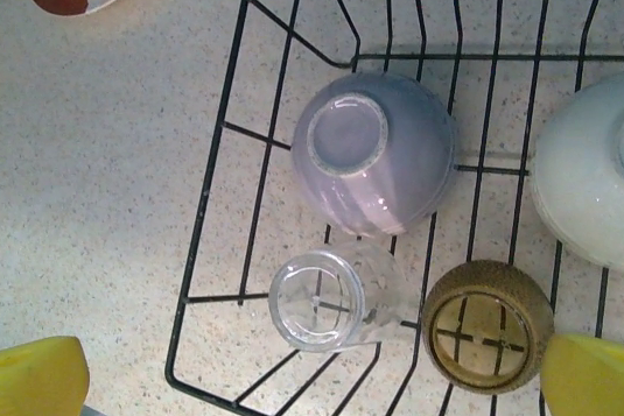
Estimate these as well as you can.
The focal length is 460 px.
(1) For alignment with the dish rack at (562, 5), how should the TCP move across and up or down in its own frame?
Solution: You'd move 17.8cm right and 4.8cm up.
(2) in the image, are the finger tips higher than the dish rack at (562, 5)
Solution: No.
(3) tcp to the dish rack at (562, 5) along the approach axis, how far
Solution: About 27.6cm.
